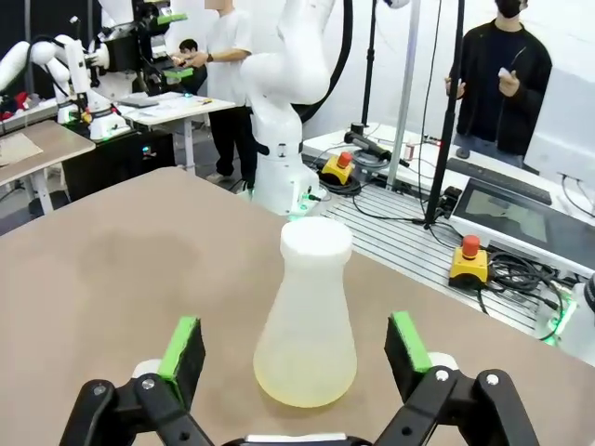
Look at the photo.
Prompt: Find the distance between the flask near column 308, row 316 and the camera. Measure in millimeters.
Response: 237

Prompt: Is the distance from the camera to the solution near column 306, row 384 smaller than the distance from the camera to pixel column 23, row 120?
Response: Yep.

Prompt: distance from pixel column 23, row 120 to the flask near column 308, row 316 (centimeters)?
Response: 389.3

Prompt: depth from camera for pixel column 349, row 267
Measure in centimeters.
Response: 48.0

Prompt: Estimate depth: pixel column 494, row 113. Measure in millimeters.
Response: 1266

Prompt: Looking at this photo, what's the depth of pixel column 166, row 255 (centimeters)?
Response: 48.6

